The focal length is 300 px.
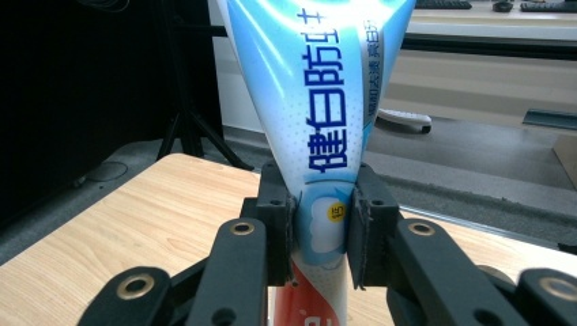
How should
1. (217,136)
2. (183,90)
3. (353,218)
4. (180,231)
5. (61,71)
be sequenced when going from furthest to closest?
(217,136) > (183,90) > (61,71) > (180,231) > (353,218)

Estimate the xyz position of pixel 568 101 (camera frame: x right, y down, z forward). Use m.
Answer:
(1.095, -0.245, 1.145)

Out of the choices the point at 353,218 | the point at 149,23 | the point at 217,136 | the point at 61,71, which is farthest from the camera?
the point at 217,136

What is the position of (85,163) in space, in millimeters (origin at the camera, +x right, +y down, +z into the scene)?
(-914, 0, 1324)

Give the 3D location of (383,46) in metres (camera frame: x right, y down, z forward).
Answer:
(0.026, -0.032, 0.080)

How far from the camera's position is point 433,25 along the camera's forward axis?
1.143 m

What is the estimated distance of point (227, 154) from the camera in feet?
5.316

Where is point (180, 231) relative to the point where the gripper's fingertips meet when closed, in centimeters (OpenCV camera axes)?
(-15.7, 8.6, 29.6)

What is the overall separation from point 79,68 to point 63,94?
4.71 inches

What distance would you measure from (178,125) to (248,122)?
0.400 meters

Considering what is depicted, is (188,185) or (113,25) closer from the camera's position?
(188,185)

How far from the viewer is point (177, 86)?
1.445 metres

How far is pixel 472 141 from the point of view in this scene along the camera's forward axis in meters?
1.807

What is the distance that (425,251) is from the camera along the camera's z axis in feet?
0.205

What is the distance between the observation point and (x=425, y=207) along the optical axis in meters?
1.333

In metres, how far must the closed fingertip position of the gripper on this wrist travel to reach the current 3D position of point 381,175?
1.513

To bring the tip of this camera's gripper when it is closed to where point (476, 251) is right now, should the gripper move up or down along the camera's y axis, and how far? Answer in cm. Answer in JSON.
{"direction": "down", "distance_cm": 10.3}

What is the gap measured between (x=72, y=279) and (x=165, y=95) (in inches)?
53.03

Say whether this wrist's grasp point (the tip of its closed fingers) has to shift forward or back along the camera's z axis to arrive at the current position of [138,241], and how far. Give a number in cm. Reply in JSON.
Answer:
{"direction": "forward", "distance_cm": 28.2}

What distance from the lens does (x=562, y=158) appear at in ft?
5.218

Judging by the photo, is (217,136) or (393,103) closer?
(393,103)

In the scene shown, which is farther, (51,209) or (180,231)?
(51,209)

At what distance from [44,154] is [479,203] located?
6.131 ft

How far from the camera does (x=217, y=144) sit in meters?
1.613

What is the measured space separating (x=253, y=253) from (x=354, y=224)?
3.4 cm

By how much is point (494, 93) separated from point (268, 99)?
4.812ft

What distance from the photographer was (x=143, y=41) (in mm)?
1339
